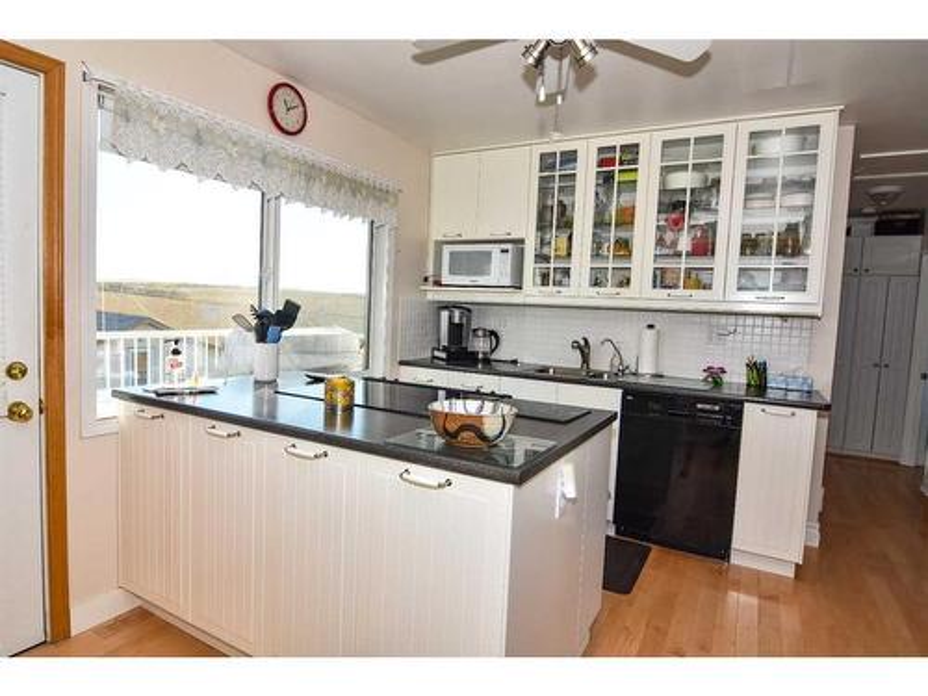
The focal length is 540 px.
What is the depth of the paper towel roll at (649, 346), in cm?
339.3
